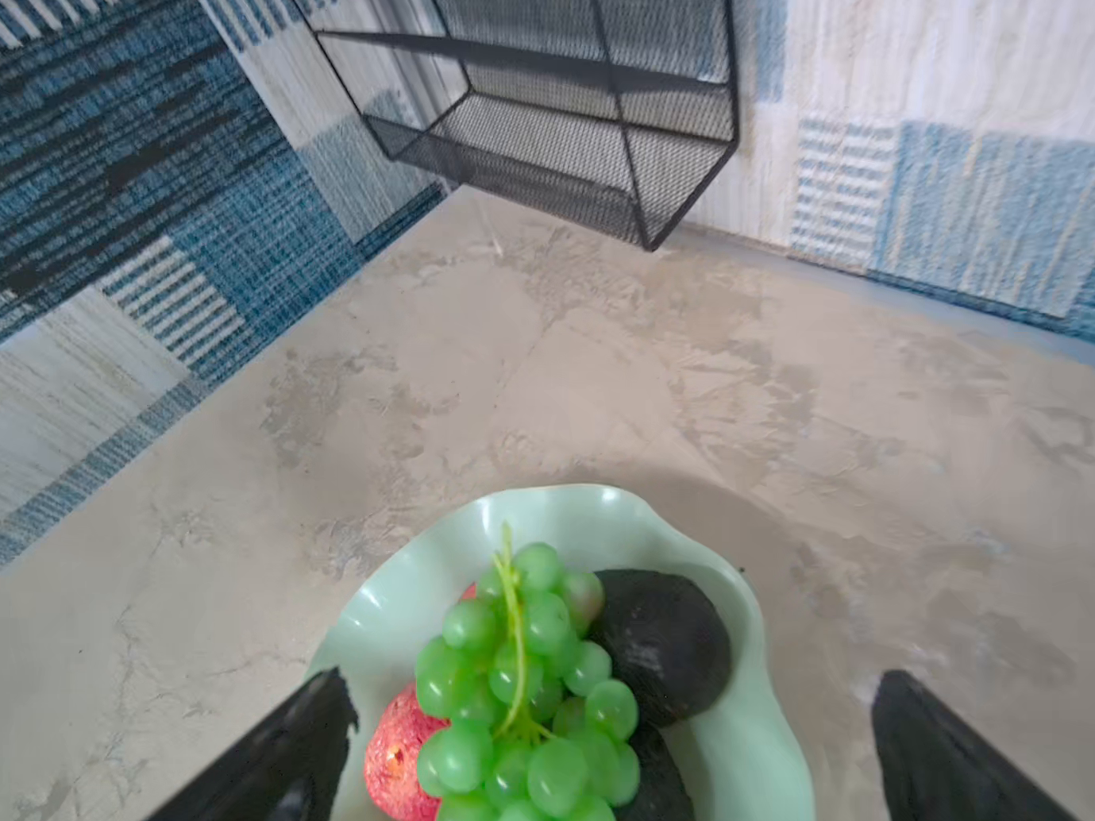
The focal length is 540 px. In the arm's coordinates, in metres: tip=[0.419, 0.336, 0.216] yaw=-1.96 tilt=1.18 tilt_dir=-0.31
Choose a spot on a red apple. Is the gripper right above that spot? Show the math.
Red apple: pixel (406, 727)
Going straight down, the gripper lands at: (687, 810)
Offset right in the picture ≈ -0.122 m
Offset up in the picture ≈ 0.030 m
Picture right, in the arm's axes = (cos(yaw), sin(yaw)) = (cos(-1.96), sin(-1.96)) = (-0.379, -0.925)
Picture up, in the arm's axes = (-sin(yaw), cos(yaw)) = (0.925, -0.379)
Move = offset right · picture right + offset up · picture up = -0.122 · (-0.379, -0.925) + 0.030 · (0.925, -0.379) = (0.074, 0.101) m
Target = tip + move = (0.419, 0.336) + (0.074, 0.101) = (0.493, 0.437) m
Distance to move = √(0.074² + 0.101²) = 0.125 m
Lined up (within 0.02 m)? 0.125 ≥ 0.02, so no
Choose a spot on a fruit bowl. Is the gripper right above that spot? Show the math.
Fruit bowl: pixel (739, 757)
Going straight down, the gripper lands at: (687, 810)
Offset right in the picture ≈ 0.023 m
Offset up in the picture ≈ 0.016 m
Picture right, in the arm's axes = (cos(yaw), sin(yaw)) = (cos(-1.96), sin(-1.96)) = (-0.379, -0.925)
Picture up, in the arm's axes = (-sin(yaw), cos(yaw)) = (0.925, -0.379)
Move = offset right · picture right + offset up · picture up = 0.023 · (-0.379, -0.925) + 0.016 · (0.925, -0.379) = (0.006, -0.027) m
Target = tip + move = (0.419, 0.336) + (0.006, -0.027) = (0.425, 0.309) m
Distance to move = √(0.006² + (-0.027)²) = 0.028 m
Lined up (within 0.02 m)? 0.028 ≥ 0.02, so no
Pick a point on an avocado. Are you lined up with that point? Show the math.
Avocado: pixel (659, 631)
Going straight down, the gripper lands at: (687, 810)
Offset right in the picture ≈ -0.003 m
Offset up in the picture ≈ 0.053 m
Picture right, in the arm's axes = (cos(yaw), sin(yaw)) = (cos(-1.96), sin(-1.96)) = (-0.379, -0.925)
Picture up, in the arm's axes = (-sin(yaw), cos(yaw)) = (0.925, -0.379)
Move = offset right · picture right + offset up · picture up = -0.003 · (-0.379, -0.925) + 0.053 · (0.925, -0.379) = (0.050, -0.017) m
Target = tip + move = (0.419, 0.336) + (0.050, -0.017) = (0.469, 0.319) m
Distance to move = √(0.050² + (-0.017)²) = 0.053 m
Lined up (within 0.02 m)? 0.053 ≥ 0.02, so no
